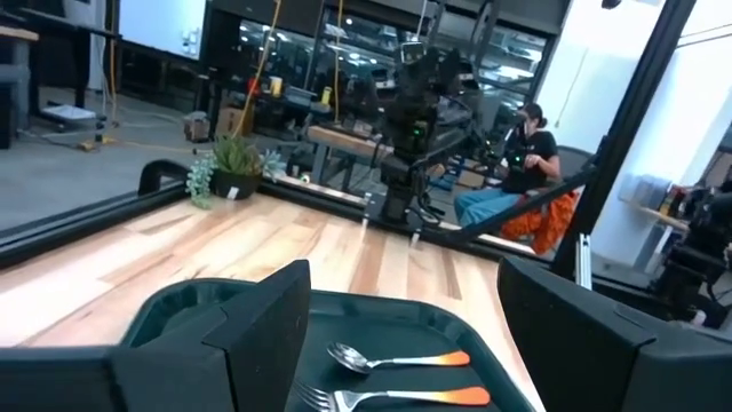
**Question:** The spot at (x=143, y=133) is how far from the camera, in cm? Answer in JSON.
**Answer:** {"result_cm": 355.7}

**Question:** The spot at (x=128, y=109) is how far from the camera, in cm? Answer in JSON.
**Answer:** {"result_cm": 404.8}

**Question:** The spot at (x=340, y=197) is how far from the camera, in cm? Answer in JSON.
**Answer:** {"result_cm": 94.0}

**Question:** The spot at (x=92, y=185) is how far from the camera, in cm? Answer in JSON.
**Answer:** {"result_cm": 229.6}

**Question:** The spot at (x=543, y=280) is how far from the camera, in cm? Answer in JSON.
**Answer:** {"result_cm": 8.7}

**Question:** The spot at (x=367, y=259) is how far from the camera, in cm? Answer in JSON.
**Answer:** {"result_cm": 63.0}

